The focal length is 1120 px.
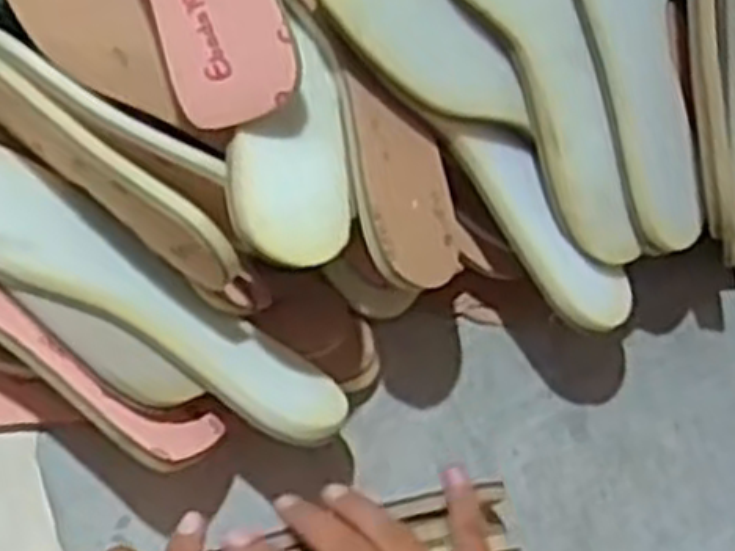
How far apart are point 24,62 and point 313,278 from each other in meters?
0.18

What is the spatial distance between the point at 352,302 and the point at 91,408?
148 millimetres

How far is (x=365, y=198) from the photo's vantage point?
19.44 inches

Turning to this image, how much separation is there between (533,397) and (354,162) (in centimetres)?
17.2

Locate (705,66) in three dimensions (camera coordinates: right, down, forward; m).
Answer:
(0.161, -0.099, 0.520)

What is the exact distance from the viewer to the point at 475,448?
57.7cm

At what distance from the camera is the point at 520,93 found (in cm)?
51.8

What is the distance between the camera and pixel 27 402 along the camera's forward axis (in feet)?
1.87

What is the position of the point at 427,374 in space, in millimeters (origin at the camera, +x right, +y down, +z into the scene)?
(32, 52, 591)

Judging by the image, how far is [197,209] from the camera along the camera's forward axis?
48.4 centimetres

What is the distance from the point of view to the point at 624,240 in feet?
1.76

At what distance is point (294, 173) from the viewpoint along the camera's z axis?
1.585 feet

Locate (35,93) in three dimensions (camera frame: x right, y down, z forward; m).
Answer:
(-0.155, -0.086, 0.531)

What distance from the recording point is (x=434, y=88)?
50.2cm

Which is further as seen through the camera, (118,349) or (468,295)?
(468,295)

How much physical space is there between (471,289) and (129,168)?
19.9 centimetres

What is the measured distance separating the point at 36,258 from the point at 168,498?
13.5cm

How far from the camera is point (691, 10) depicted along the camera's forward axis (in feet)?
1.70

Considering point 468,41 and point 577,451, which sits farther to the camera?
point 577,451

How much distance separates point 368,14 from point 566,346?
216 millimetres
